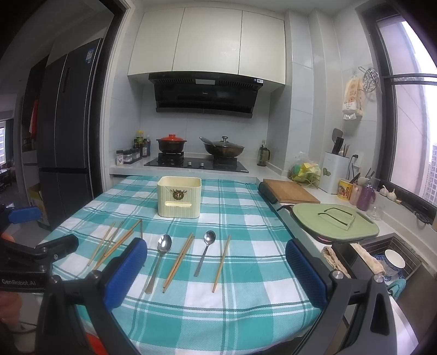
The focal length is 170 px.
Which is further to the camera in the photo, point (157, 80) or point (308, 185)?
point (157, 80)

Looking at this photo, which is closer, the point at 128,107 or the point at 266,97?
the point at 128,107

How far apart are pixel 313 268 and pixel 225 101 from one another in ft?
4.719

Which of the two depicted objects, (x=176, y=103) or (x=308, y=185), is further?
(x=176, y=103)

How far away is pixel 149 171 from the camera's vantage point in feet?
3.382

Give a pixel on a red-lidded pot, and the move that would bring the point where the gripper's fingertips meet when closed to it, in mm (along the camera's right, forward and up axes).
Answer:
[171,143], offset (-335, 1076, 379)

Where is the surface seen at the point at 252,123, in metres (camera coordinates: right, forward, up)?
(0.347, 1.484, 0.620)

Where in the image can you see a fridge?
(65, 142)

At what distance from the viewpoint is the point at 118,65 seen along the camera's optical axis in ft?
2.610

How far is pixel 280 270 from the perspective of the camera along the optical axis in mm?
374

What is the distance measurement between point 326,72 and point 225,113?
3.190ft

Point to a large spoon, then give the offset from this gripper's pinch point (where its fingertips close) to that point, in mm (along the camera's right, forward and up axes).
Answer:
(164, 244), offset (-141, 298, -115)

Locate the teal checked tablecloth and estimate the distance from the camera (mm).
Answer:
(240, 300), 290 mm

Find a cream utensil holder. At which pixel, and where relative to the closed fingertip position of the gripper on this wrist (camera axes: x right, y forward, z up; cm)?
(180, 196), offset (-12.6, 44.7, 1.0)

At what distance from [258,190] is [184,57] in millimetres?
1103

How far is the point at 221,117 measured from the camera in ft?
4.805

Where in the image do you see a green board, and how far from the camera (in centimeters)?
(335, 220), 48.3 centimeters

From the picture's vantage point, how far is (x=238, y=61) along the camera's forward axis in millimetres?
973

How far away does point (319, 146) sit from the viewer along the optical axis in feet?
3.106

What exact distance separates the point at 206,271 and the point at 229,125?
1.381 metres

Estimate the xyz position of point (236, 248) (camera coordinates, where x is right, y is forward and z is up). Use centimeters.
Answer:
(6.1, 46.9, -17.2)

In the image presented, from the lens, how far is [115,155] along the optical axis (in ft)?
3.531

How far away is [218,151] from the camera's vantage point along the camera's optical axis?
3.950ft
